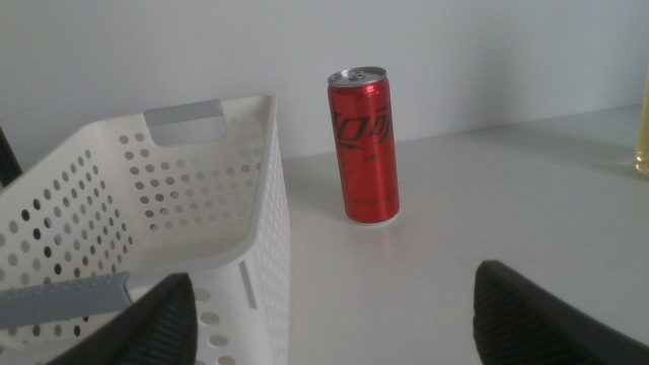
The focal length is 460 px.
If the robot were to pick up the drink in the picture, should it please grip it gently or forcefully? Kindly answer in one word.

Gently

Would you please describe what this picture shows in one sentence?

A tall red can stands on a pale surface near a white basket with holes, with dark gripper fingers at the bottom and part of a yellowish object at the right edge.

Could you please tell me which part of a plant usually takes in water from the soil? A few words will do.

The roots

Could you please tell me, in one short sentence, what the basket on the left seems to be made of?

It seems to be made of white plastic.

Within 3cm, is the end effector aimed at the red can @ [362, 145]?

Nope.

